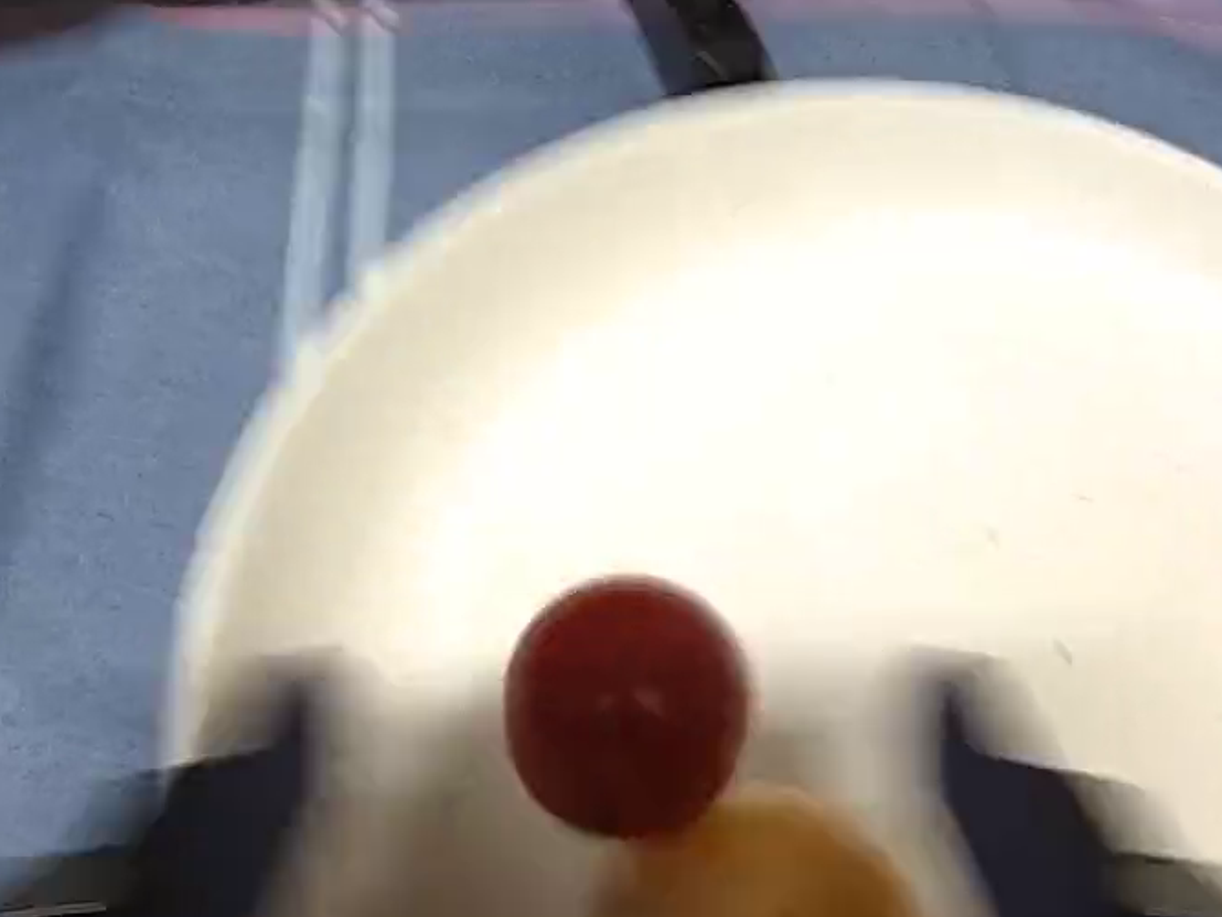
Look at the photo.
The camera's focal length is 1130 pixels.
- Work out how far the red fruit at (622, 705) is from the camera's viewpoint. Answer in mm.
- Around 116 mm
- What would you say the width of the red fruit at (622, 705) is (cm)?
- Around 2.7 cm
